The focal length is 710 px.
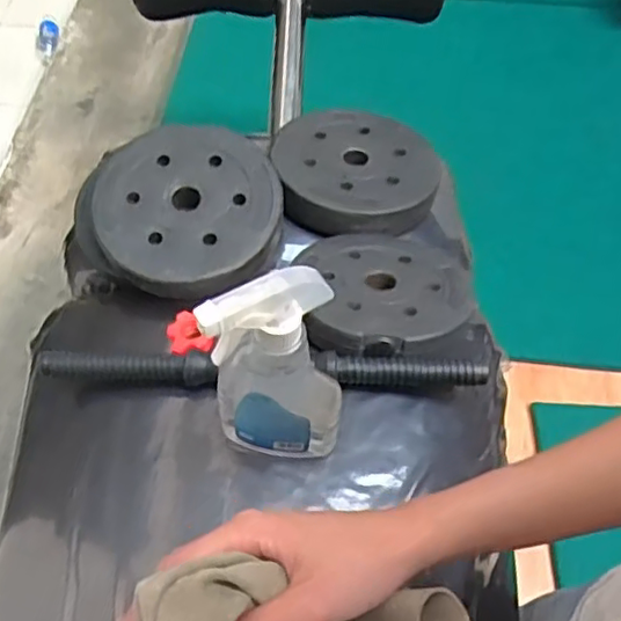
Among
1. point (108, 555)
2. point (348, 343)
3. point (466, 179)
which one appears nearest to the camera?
point (108, 555)

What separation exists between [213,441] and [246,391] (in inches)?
4.83

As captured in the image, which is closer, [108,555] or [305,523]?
[305,523]

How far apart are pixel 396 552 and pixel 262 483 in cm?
28.7

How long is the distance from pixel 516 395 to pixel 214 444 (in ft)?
3.043

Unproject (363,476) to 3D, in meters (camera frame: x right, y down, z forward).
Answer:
(0.044, 0.141, 0.593)

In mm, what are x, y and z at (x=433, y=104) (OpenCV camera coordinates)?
(275, -460, 1642)

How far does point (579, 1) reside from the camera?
187.9 centimetres

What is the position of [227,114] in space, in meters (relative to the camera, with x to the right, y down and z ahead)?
(-0.171, -0.401, 1.470)

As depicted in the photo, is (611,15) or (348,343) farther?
(611,15)

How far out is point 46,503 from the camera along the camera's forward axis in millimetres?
582

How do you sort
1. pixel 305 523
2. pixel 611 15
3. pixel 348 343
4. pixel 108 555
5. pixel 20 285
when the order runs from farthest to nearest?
pixel 611 15 > pixel 20 285 > pixel 348 343 > pixel 108 555 > pixel 305 523

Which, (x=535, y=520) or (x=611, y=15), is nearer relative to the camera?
(x=535, y=520)

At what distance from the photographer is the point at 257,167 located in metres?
0.711

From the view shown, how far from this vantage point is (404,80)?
5.075 ft

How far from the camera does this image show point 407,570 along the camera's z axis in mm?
306

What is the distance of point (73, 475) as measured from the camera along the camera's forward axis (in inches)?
23.28

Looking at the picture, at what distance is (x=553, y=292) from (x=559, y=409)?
528mm

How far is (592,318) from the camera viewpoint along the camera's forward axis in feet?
6.155

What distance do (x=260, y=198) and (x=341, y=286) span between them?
0.124 meters

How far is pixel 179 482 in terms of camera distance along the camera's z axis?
0.586 m

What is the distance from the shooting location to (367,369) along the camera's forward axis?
24.24 inches

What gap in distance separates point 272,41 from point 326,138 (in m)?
0.505
